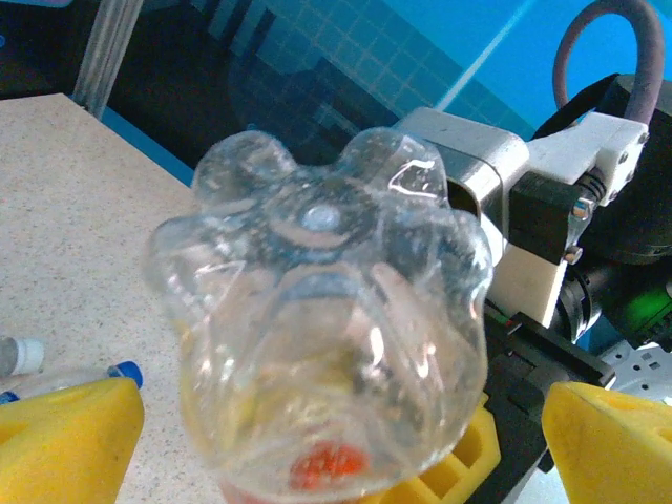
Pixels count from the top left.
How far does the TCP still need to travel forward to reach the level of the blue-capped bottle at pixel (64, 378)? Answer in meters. About 0.209 meters.
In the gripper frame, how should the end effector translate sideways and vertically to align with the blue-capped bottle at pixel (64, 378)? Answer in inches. 10.2 inches to the left, then 8.0 inches down.
